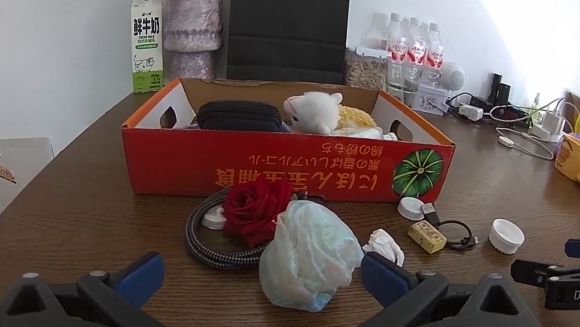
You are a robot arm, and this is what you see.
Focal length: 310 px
Which one is less deep in the scene, the milk carton or the lid at (409,208)? Format: JSON
Answer:
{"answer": "lid"}
how wide the translucent plastic bag at (315,253) is? Measure in centimetres. Format: JSON
Answer:
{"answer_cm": 5.2}
farther from camera: the black paper bag at (289,1) or the translucent plastic bag at (315,253)? Format: JSON
Answer:
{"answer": "black paper bag"}
what is distance of the box at (170,160) to the camera
Measure in centimetres. Format: JSON
Answer:
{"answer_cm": 27.0}
